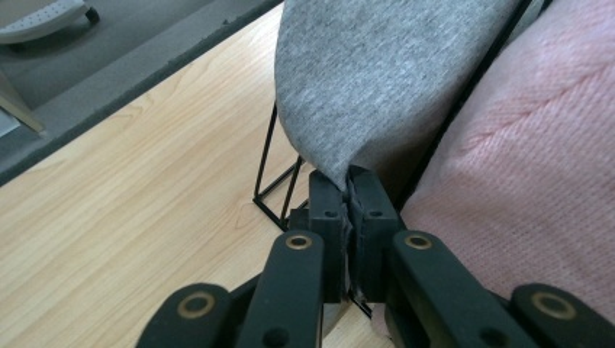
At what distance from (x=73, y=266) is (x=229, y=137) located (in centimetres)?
15.5

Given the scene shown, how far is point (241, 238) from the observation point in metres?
0.233

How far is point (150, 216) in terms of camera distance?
9.79 inches

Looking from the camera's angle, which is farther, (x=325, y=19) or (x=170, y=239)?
(x=170, y=239)

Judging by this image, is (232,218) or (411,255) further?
(232,218)

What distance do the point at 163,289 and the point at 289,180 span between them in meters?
0.120

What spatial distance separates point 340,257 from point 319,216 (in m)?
0.012

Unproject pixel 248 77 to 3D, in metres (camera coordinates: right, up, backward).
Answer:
(-0.060, 0.098, -0.319)

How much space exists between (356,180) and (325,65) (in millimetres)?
36

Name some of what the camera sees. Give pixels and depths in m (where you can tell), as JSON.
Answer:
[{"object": "black wire stand", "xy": [273, 190]}, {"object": "grey fabric", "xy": [377, 80], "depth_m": 0.094}]

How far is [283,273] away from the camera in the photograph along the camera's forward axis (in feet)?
0.204

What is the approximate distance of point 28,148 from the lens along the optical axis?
3.526ft

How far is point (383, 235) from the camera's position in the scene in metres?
0.080

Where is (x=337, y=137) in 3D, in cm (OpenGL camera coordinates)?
(0.9, 1.2, -9.8)

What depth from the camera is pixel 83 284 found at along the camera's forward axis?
0.225m

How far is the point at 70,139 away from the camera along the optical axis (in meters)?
1.082

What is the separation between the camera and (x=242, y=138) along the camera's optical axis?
280 millimetres

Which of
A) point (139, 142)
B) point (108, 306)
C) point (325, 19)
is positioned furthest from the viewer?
point (139, 142)
